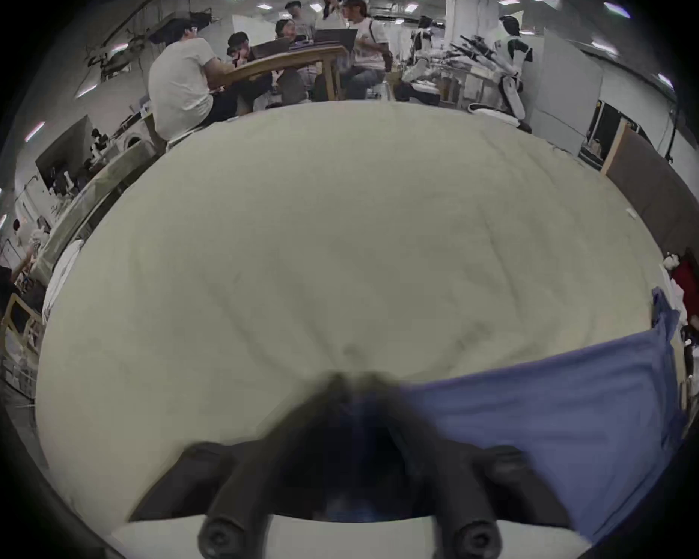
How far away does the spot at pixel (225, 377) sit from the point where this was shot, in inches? 4.6
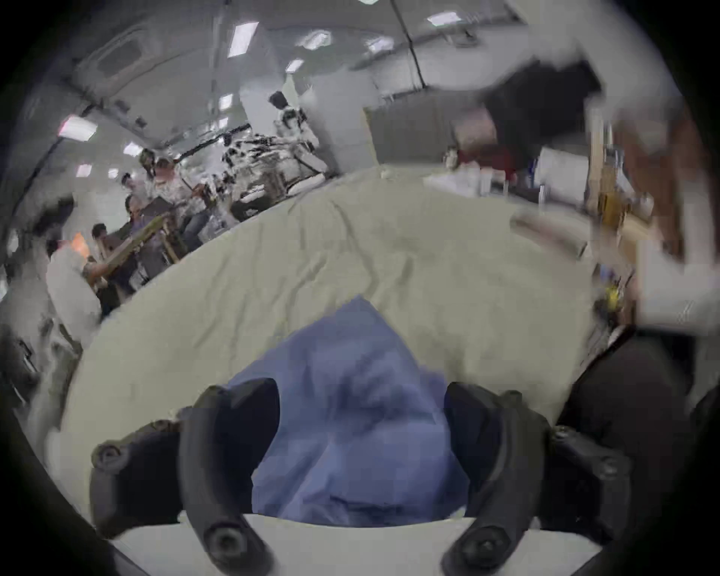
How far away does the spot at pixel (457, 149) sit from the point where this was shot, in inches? 25.0
